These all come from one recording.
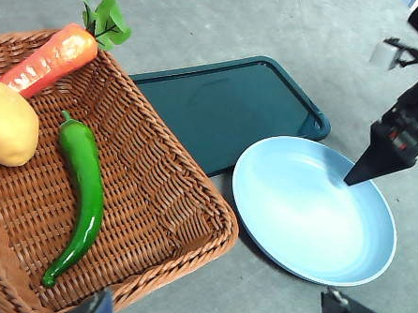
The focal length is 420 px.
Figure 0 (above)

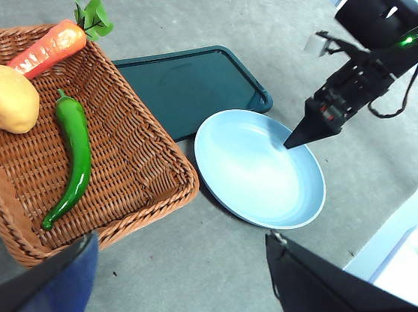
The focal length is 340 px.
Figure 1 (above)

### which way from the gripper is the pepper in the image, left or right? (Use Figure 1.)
left

